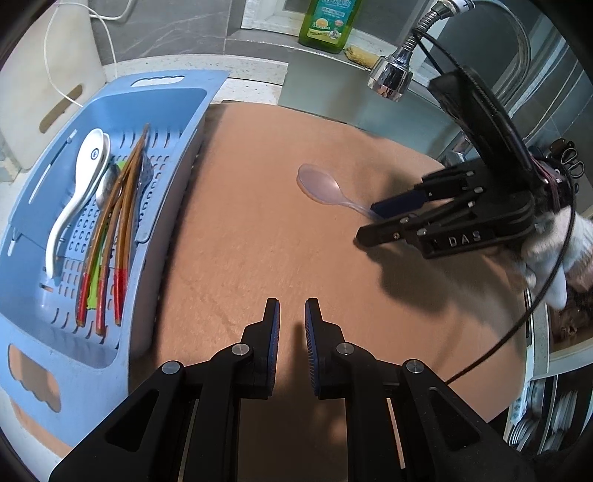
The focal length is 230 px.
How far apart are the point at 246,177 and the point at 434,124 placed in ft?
1.15

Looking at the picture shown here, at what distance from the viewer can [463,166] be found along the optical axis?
0.16 m

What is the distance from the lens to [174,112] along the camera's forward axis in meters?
0.20

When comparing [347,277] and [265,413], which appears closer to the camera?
[265,413]

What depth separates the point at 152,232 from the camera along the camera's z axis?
0.11m

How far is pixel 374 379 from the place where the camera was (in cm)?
6.2

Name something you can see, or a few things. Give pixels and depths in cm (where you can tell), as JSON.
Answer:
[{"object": "white cutting board", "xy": [48, 92]}, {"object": "blue utensil basket", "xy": [178, 122], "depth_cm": 21.6}, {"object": "white ladle spoon", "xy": [79, 182]}, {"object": "green soap bottle", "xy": [328, 22]}]

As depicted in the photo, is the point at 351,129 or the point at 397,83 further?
the point at 351,129

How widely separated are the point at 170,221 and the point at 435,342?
0.858 ft

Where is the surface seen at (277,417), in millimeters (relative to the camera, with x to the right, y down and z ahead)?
(-11, 120, 127)

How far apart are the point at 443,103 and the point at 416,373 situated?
5.94 inches

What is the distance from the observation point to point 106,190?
16.9cm

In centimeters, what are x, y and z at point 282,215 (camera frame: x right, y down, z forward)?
(-0.8, -2.7, 19.8)

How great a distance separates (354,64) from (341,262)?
1.277 ft

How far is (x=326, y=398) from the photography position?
6.9cm

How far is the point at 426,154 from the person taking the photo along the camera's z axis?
369mm

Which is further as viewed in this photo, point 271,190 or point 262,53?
point 262,53

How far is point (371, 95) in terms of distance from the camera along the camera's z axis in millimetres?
290
